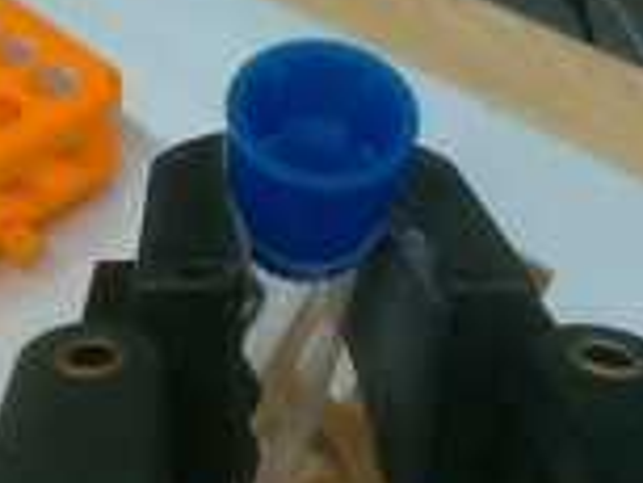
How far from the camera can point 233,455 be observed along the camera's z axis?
0.273ft

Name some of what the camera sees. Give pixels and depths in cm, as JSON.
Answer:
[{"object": "blue-capped tube", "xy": [317, 170], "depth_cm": 6.9}]

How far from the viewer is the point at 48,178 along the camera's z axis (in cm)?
29.0

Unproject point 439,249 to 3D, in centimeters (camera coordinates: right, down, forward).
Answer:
(1.0, 0.1, 8.0)

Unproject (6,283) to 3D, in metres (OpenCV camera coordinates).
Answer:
(-0.102, 0.014, 0.286)

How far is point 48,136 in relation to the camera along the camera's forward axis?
0.271 m

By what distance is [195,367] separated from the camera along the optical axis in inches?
2.98

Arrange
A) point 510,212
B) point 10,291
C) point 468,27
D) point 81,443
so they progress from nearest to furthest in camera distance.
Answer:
point 81,443
point 10,291
point 510,212
point 468,27

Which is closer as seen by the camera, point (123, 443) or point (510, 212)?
point (123, 443)

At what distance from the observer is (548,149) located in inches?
14.21

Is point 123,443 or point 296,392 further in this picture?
point 296,392

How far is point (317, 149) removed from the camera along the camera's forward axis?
0.228ft

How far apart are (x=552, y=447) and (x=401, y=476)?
0.066 feet

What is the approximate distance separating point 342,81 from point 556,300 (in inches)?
10.10

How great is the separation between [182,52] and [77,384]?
0.326 metres

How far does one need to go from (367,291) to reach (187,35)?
0.314m

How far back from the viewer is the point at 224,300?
73mm

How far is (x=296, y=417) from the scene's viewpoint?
0.103 m
